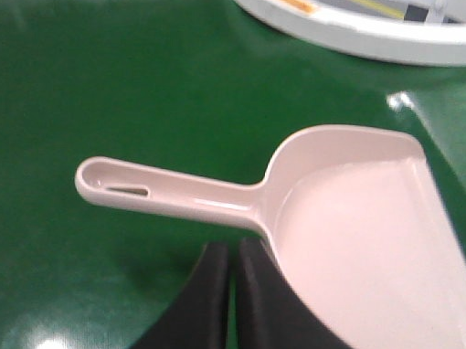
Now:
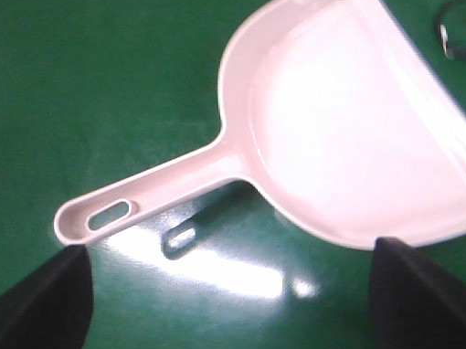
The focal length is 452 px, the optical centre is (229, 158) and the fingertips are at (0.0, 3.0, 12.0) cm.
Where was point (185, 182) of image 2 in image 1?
[202, 203]
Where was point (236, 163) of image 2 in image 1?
[255, 214]
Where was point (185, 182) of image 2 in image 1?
[203, 203]
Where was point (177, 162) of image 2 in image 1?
[208, 183]
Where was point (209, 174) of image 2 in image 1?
[229, 209]
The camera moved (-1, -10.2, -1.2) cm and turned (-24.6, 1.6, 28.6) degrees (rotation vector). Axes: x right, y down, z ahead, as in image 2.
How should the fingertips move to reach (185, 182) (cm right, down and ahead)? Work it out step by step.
Match in image 1: (202, 203)
Lens distortion: small
Corrected for the turn = (202, 203) rotated by (24.6, -1.6, -28.6) degrees = (165, 23)
Shift in y = 23 − 182 = -159 px
Pixels from centre = 23 − 158 = -135 px
Depth = (focal length × move down − pixels from centre × move ahead) ÷ shift = (452 × (-10.2) − (-135) × (-1.2)) ÷ (-159) = (-4610.4 − 162) ÷ (-159) = -4772.4 ÷ (-159) = 30.0 cm
Right of the camera = (x − centre x) × depth ÷ focal length = (185 − 229) × 30.0 ÷ 452 = -2.9 cm
Down from the camera = (y − centre y) × depth ÷ focal length = (182 − 158) × 30.0 ÷ 452 = 1.6 cm
Offset = (right, down, depth) − fingertips = (-2.9, 1.6, 30.0) − (0.0, 3.0, 12.0) = (-2.9, -1.4, 18.0) cm
Between the fingers? no
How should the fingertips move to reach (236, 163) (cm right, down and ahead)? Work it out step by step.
Match in image 1: (255, 214)
Lens distortion: small
Corrected for the turn = (255, 214) rotated by (24.6, -1.6, -28.6) degrees = (219, 6)
Shift in y = 6 − 163 = -157 px
Pixels from centre = 6 − 158 = -152 px
Depth = (focal length × move down − pixels from centre × move ahead) ÷ shift = (452 × (-10.2) − (-152) × (-1.2)) ÷ (-157) = (-4610.4 − 182.4) ÷ (-157) = -4792.8 ÷ (-157) = 30.5 cm
Right of the camera = (x − centre x) × depth ÷ focal length = (236 − 229) × 30.5 ÷ 452 = 0.5 cm
Down from the camera = (y − centre y) × depth ÷ focal length = (163 − 158) × 30.5 ÷ 452 = 0.3 cm
Offset = (right, down, depth) − fingertips = (0.5, 0.3, 30.5) − (0.0, 3.0, 12.0) = (0.5, -2.7, 18.5) cm
Between the fingers? no
